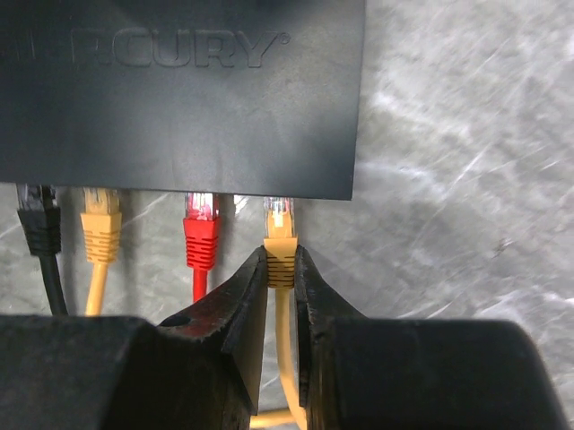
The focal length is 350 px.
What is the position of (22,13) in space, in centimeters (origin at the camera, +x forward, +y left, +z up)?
(12.0, 9.3, 6.8)

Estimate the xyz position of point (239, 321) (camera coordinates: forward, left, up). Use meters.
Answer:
(0.077, 0.012, -0.024)

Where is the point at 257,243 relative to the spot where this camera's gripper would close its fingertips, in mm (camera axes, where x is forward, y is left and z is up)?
(10, 11, 5)

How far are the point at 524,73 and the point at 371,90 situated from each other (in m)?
0.06

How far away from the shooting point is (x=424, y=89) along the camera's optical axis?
0.14 metres

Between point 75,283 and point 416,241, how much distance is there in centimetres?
16.3

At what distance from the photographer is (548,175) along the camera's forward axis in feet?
0.47

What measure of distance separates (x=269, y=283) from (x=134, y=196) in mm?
73

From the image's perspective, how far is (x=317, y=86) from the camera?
0.12m

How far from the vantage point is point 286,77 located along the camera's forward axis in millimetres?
121

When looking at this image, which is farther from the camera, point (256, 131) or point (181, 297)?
point (181, 297)

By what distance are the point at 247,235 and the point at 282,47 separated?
0.08 metres

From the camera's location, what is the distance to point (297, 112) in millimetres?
123

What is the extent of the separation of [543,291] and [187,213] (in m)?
0.16

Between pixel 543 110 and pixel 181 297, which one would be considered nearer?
pixel 543 110

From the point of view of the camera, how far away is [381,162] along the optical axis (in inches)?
5.78

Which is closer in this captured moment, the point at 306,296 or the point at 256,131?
the point at 306,296

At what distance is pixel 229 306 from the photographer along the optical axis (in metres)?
0.09

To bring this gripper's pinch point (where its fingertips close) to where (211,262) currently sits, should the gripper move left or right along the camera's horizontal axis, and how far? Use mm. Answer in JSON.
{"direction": "left", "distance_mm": 29}

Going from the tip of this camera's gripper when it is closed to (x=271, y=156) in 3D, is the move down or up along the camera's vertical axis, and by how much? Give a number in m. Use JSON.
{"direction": "up", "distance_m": 0.039}

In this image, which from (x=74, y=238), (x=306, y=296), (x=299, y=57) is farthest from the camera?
(x=74, y=238)

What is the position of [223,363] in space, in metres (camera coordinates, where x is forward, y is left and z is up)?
(0.062, 0.012, -0.026)

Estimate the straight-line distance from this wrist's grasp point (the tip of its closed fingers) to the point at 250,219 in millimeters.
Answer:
22

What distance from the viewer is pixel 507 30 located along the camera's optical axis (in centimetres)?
13.2

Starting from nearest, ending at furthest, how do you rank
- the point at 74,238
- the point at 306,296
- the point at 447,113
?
the point at 306,296
the point at 447,113
the point at 74,238

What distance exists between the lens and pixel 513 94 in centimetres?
13.7

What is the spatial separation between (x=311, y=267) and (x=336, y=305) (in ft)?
0.10
